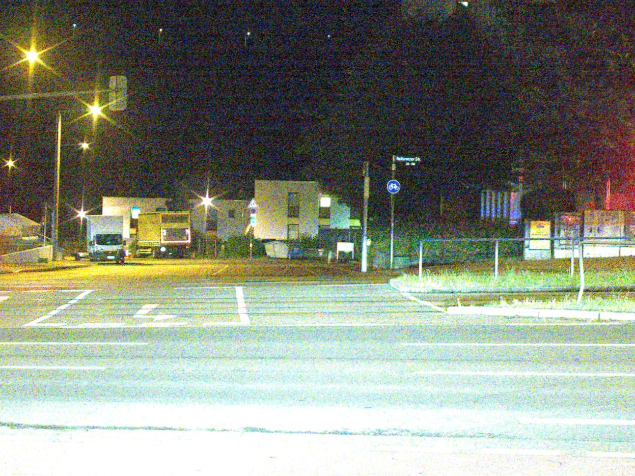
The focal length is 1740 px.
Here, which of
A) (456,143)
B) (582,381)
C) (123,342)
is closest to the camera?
(582,381)

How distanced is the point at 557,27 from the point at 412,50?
24.2 feet

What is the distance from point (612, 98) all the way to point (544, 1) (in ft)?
40.4

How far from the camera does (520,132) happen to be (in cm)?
5584

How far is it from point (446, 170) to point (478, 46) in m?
4.32

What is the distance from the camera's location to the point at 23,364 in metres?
17.9

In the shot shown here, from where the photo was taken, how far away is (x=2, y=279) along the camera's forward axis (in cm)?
3717

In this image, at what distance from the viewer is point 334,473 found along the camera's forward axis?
10.7 m

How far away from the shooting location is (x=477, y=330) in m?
22.6

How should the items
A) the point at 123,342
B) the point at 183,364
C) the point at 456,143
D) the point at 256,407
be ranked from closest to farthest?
1. the point at 256,407
2. the point at 183,364
3. the point at 123,342
4. the point at 456,143

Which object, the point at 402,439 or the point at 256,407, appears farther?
the point at 256,407

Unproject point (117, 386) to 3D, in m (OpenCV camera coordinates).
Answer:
(-1.80, 1.33, 15.69)

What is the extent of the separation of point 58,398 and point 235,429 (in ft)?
7.88

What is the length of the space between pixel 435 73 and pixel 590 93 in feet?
29.3

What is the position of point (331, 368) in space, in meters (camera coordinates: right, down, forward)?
(0.14, 1.30, 17.50)

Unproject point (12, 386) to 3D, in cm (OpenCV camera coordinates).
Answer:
(-271, 131, 1551)

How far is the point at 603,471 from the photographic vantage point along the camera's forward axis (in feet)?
36.0

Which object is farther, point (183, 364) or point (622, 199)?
point (622, 199)

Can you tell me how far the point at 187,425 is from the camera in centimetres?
1305

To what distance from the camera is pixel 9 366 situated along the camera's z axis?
17493mm

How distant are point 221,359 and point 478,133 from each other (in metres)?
40.0

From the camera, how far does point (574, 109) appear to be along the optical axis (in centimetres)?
5113

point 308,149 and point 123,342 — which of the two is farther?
point 308,149
